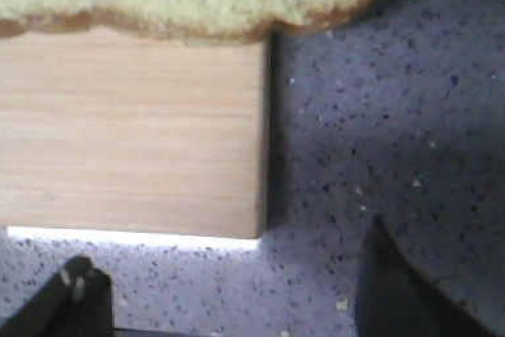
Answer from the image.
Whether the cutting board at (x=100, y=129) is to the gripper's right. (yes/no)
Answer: no
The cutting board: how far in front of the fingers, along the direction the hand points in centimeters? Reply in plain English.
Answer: Around 11.0 cm to go.
